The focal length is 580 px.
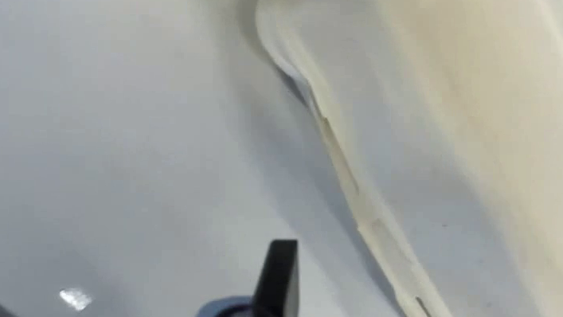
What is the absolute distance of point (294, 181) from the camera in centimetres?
25.9

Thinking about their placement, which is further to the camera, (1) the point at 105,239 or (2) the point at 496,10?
(2) the point at 496,10

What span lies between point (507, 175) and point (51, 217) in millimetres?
168

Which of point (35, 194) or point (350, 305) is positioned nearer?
point (35, 194)

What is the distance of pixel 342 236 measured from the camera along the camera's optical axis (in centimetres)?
26.5

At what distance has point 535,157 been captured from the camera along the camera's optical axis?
235 mm

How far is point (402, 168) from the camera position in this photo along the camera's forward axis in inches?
8.86

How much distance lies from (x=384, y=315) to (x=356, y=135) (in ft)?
0.30

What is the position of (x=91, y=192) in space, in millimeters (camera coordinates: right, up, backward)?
(-67, -12, -215)

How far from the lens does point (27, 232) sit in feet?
0.66

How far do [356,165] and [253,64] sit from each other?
69 mm

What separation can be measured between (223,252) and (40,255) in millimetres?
65

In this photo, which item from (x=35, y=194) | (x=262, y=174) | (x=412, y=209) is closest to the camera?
(x=35, y=194)

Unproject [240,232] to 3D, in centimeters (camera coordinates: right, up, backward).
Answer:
(-1.7, -3.0, -23.9)

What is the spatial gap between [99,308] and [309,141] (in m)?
0.12

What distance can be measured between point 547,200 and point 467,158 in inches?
1.82

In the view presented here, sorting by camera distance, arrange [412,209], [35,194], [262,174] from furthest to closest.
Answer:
[262,174], [412,209], [35,194]

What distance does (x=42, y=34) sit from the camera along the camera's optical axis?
0.22m

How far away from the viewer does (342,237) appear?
0.871ft

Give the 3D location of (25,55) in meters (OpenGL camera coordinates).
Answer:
(-0.088, 0.035, -0.216)

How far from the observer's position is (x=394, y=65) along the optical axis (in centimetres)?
21.6

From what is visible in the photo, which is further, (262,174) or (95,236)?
(262,174)

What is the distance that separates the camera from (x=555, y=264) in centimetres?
22.4
